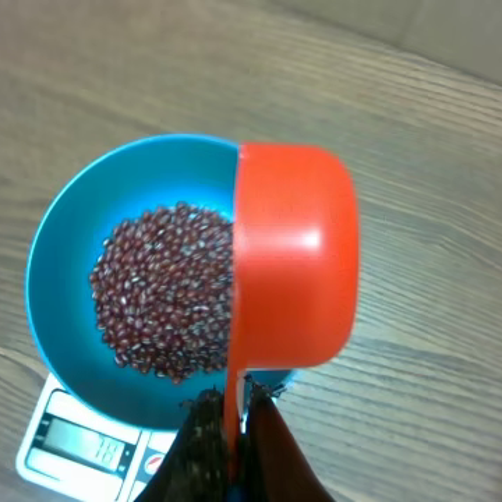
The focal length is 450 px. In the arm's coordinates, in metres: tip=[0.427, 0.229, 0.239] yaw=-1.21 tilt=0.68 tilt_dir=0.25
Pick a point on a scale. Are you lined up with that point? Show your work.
Scale: pixel (87, 455)
Spot straight below the gripper: (216, 379)
Error right in the image ≈ -0.086 m
Error up in the image ≈ -0.050 m
Image right, in the arm's axes = (cos(yaw), sin(yaw)) = (cos(-1.21), sin(-1.21)) = (0.353, -0.936)
Image up, in the arm's axes = (-sin(yaw), cos(yaw)) = (0.936, 0.353)
Move = error right × image right + error up × image up = -0.086 × (0.353, -0.936) + (-0.050) × (0.936, 0.353) = (-0.077, 0.063) m
Goal = tip + move = (0.427, 0.229) + (-0.077, 0.063) = (0.350, 0.292) m
Distance to move = √((-0.077)² + 0.063²) = 0.099 m
Lined up (within 0.02 m)? 0.099 ≥ 0.02, so no
